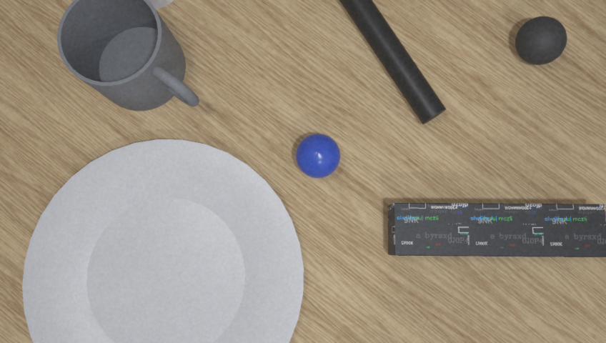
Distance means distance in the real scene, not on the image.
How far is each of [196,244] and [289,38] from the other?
0.21 m

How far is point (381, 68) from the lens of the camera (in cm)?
50.2

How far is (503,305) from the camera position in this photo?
47.0 centimetres

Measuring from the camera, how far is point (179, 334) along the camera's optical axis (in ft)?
1.54

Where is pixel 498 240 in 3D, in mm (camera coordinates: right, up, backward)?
(162, -57, -441)

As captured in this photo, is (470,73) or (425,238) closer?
(425,238)

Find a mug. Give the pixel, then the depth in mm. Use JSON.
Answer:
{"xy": [123, 51], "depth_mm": 505}

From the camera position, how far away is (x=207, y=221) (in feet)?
1.58

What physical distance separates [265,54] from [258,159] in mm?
101

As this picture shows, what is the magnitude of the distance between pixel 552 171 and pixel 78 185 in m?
0.43

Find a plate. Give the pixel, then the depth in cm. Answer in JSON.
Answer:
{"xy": [164, 252], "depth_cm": 47.8}

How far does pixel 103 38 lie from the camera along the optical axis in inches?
19.49

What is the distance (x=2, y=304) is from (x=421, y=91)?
42.2cm

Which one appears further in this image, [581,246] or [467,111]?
[467,111]

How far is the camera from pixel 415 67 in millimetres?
477

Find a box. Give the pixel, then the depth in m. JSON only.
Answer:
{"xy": [497, 229], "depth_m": 0.442}

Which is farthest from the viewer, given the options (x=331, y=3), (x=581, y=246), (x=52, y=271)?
(x=331, y=3)

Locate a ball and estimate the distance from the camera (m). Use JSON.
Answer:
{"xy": [541, 40], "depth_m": 0.460}

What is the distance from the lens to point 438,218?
44.4 centimetres

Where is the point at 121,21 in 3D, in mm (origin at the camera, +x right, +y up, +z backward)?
(-167, 138, -490)

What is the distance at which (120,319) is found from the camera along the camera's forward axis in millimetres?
471
